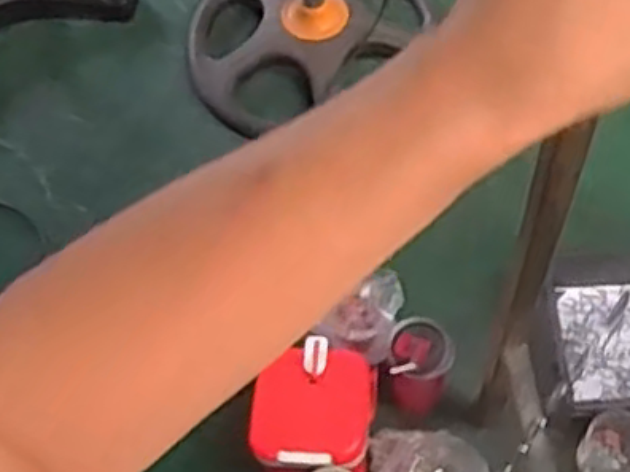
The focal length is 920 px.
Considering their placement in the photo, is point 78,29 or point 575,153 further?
point 78,29

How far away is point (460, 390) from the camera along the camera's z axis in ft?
4.441

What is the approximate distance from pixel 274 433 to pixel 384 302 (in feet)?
0.781

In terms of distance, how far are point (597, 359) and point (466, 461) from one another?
0.310 metres

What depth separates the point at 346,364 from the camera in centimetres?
124.0

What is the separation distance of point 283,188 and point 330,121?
0.069 feet

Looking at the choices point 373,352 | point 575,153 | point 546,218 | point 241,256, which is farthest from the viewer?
point 373,352

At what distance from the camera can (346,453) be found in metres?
1.206

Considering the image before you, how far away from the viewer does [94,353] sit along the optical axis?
276mm

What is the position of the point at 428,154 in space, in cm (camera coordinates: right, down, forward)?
(2.8, -2.0, 22.0)

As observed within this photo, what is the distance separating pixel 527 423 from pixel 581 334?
0.415m

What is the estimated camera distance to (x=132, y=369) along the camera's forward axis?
274mm

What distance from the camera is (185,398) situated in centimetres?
29.0

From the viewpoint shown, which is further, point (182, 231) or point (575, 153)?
point (575, 153)

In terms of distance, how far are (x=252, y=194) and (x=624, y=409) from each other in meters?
1.145

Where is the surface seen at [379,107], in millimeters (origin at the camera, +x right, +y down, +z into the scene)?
(16, -32, 225)

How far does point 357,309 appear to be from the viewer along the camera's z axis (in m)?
1.310

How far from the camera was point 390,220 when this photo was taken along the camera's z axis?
23.9cm

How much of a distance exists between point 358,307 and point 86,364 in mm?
1045

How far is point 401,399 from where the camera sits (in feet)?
4.513

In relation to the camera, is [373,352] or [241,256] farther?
[373,352]

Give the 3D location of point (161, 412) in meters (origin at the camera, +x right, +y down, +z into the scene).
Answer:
(-0.045, 0.052, 0.289)

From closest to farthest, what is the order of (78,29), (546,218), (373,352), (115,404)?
(115,404), (546,218), (373,352), (78,29)
